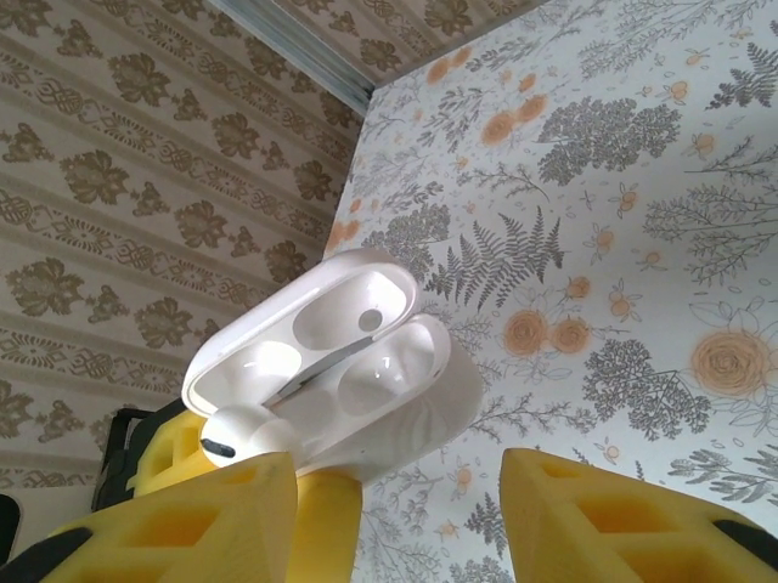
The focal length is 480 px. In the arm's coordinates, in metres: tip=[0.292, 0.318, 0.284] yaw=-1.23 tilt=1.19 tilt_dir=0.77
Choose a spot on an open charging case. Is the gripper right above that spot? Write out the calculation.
Open charging case: at (378, 391)
Going straight down, the gripper lands at: (759, 539)
Offset right in the image: about -0.007 m
Offset up in the image: about 0.019 m
Image right, in the arm's axes = (cos(yaw), sin(yaw)) = (cos(-1.23), sin(-1.23)) = (0.334, -0.942)
Image up, in the arm's axes = (-sin(yaw), cos(yaw)) = (0.942, 0.334)
Move = offset right * image right + offset up * image up = -0.007 * (0.334, -0.942) + 0.019 * (0.942, 0.334) = (0.016, 0.013) m
Target = tip + move = (0.292, 0.318) + (0.016, 0.013) = (0.308, 0.331) m
Length of the move = sqrt(0.016^2 + 0.013^2) = 0.021 m
Lined up (within 0.02 m)? 0.021 >= 0.02, so no
